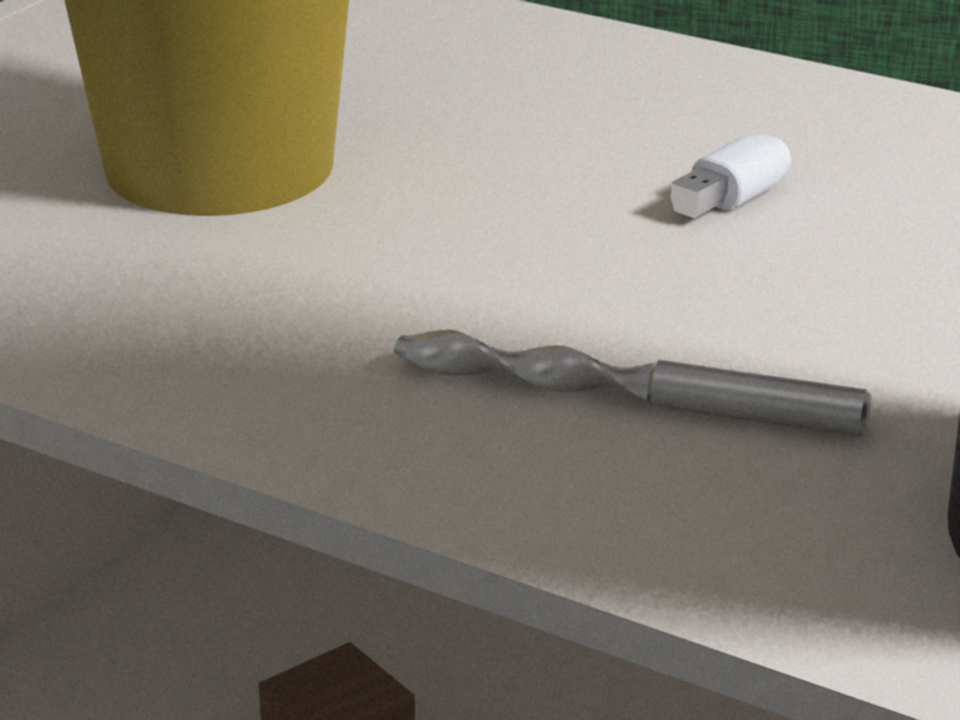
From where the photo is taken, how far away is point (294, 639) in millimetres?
725

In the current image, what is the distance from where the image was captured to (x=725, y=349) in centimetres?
47.9

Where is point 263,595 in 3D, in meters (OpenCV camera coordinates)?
(-0.072, 0.078, 0.746)

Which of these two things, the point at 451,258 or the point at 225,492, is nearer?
the point at 225,492

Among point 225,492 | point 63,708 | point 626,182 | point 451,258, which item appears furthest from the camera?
point 63,708

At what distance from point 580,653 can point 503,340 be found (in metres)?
0.257

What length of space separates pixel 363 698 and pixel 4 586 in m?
0.140

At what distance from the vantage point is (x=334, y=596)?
746mm

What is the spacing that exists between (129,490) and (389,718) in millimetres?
162

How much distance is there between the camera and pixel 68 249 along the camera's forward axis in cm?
52.1

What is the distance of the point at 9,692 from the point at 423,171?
0.809 ft

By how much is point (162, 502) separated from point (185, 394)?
0.327 m

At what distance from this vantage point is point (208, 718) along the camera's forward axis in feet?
2.264

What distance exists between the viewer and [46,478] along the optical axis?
72.3 cm

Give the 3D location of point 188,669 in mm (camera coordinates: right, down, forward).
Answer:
(-92, 98, 712)

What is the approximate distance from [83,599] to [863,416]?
1.221 ft

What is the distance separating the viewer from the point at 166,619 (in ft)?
2.411

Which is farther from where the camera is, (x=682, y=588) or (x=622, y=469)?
(x=622, y=469)

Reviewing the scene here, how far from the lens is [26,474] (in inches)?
28.09

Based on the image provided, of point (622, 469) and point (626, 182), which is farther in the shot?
point (626, 182)

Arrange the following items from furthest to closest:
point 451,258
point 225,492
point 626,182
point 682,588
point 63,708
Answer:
point 63,708
point 626,182
point 451,258
point 225,492
point 682,588

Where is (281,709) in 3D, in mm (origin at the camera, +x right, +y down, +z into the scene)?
(-57, 100, 646)

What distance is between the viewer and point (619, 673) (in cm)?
70.9
